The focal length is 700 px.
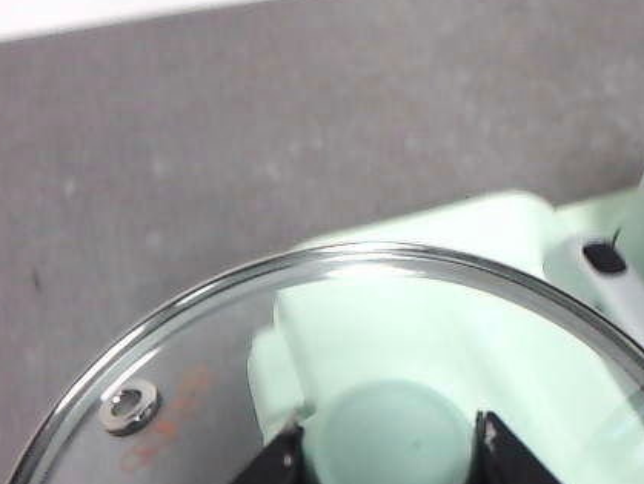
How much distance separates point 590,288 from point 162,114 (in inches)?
15.44

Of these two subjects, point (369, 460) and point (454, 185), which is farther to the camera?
point (454, 185)

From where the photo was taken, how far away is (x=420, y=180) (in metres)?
0.530

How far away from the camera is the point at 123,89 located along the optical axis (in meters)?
0.605

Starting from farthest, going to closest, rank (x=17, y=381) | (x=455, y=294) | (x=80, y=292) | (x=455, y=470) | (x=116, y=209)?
(x=116, y=209) > (x=80, y=292) > (x=17, y=381) > (x=455, y=294) > (x=455, y=470)

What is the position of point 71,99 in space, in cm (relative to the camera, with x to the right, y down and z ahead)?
(-20.1, -11.5, 59.8)

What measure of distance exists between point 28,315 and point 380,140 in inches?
11.12

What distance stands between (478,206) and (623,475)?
0.246 metres

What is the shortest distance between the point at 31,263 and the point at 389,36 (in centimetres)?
36.8

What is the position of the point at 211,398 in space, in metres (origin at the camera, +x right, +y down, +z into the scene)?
(-0.026, 0.038, 0.169)

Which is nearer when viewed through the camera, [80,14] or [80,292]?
[80,292]

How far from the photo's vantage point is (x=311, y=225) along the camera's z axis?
0.503 metres

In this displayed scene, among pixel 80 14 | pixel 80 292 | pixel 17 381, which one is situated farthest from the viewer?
pixel 80 14

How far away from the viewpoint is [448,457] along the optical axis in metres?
0.103

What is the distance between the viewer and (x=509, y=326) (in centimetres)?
18.0

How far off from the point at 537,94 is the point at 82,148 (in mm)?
374

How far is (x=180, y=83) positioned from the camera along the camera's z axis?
610 millimetres

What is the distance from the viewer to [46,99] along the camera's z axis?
1.961 ft

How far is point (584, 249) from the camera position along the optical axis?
1.050 ft

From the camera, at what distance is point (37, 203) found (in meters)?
0.522

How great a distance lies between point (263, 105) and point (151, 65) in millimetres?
110

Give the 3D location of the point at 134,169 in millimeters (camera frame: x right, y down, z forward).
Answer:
(-139, -54, 544)
